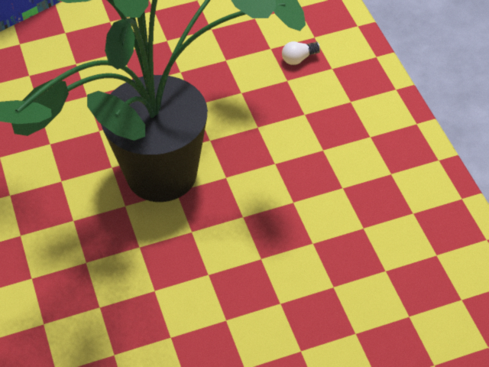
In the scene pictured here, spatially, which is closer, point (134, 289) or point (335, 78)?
point (134, 289)

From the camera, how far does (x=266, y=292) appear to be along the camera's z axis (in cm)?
86.2

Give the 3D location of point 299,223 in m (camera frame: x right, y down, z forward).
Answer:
(0.047, 0.035, 0.905)

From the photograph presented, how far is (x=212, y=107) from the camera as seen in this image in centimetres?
99.2

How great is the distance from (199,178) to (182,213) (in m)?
0.041

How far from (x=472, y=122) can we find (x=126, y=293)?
1056mm

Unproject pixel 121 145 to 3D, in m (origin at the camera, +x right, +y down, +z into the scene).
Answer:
(-0.101, -0.031, 0.857)

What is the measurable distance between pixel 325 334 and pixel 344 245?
0.089 metres

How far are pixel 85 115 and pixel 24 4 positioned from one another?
0.505 feet

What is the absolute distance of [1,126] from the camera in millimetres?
982

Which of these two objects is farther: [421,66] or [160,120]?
[421,66]

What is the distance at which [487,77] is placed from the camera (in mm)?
1847

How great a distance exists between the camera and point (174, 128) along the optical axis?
86.8 centimetres

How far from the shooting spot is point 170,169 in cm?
87.6

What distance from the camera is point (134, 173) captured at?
0.888 m

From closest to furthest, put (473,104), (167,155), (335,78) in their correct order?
(167,155)
(335,78)
(473,104)

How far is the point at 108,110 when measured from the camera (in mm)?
809
